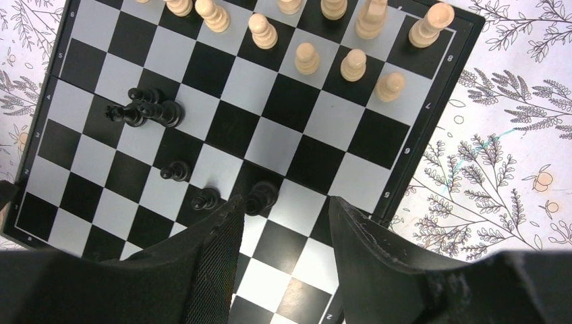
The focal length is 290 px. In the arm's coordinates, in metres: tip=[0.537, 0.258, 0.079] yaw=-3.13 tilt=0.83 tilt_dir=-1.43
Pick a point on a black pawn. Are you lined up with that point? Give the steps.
Black pawn: at (263, 195)
Spot straight below the gripper: (298, 187)
Gap right in the image ≈ -0.024 m
Gap up in the image ≈ -0.005 m
Image right, in the arm's axes = (cos(yaw), sin(yaw)) = (cos(-3.13), sin(-3.13)) = (-1.000, -0.012)
Image up, in the arm's axes = (-sin(yaw), cos(yaw)) = (0.012, -1.000)
Move = gap right × image right + gap up × image up = -0.024 × (-1.000, -0.012) + (-0.005) × (0.012, -1.000) = (0.024, 0.005) m
New position = tip + move = (0.537, 0.258) + (0.024, 0.005) = (0.561, 0.263) m
Distance to move = √(0.024² + 0.005²) = 0.025 m
Lined up (within 0.02 m)? 0.025 ≥ 0.02, so no
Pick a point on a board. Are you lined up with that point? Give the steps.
Board: at (293, 129)
Spot straight below the gripper: (298, 187)
Gap right in the image ≈ -0.005 m
Gap up in the image ≈ 0.039 m
Image right, in the arm's axes = (cos(yaw), sin(yaw)) = (cos(-3.13), sin(-3.13)) = (-1.000, -0.012)
Image up, in the arm's axes = (-sin(yaw), cos(yaw)) = (0.012, -1.000)
Move = gap right × image right + gap up × image up = -0.005 × (-1.000, -0.012) + 0.039 × (0.012, -1.000) = (0.005, -0.039) m
New position = tip + move = (0.537, 0.258) + (0.005, -0.039) = (0.542, 0.219) m
Distance to move = √(0.005² + (-0.039)²) = 0.039 m
Lined up (within 0.02 m)? 0.039 ≥ 0.02, so no
